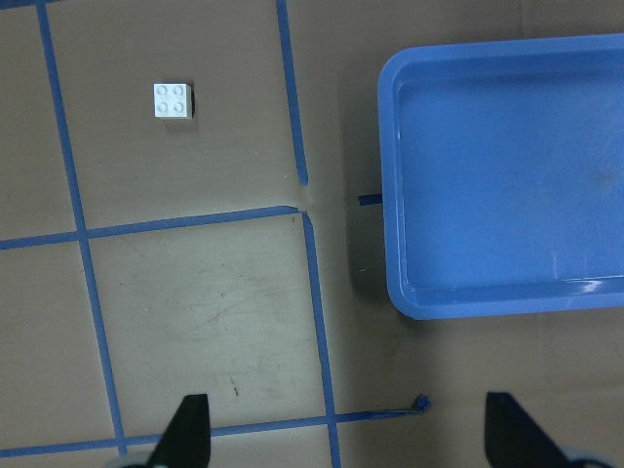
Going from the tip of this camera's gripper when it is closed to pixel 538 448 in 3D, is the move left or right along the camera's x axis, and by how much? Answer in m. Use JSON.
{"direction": "right", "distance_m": 0.044}

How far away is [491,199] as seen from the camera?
0.473m

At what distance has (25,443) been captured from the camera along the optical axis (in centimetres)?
51.6

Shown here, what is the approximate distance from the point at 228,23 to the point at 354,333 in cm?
35.0

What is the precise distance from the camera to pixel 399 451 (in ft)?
1.682

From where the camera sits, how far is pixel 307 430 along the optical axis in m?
0.511

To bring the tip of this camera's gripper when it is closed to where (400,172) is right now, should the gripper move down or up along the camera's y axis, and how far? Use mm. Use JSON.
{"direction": "up", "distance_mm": 122}

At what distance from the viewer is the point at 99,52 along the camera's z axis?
0.460 m

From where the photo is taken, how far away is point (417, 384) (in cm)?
50.2

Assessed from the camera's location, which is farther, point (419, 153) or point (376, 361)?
point (376, 361)

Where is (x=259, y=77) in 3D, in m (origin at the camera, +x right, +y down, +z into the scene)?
(-0.058, -0.160, 0.462)

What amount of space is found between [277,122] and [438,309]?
0.833ft

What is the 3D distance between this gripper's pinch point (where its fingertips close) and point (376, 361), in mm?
353

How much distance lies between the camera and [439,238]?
1.571 feet

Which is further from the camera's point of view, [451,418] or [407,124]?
[451,418]

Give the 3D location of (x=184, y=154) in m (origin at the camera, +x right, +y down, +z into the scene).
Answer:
(-0.138, -0.083, 0.473)

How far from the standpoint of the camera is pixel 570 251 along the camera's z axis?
1.571ft

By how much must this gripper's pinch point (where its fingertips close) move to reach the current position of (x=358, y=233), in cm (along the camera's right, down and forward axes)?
(3.3, -5.8, 32.1)

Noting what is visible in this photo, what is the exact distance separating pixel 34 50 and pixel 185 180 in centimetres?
20.2

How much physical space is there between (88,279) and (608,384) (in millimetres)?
586

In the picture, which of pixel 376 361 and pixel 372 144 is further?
pixel 376 361

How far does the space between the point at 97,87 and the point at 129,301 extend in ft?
0.751

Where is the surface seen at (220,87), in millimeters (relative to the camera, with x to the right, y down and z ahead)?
(-98, -150, 464)

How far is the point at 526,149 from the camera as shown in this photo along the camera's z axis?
1.528 ft

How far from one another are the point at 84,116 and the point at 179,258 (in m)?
0.178
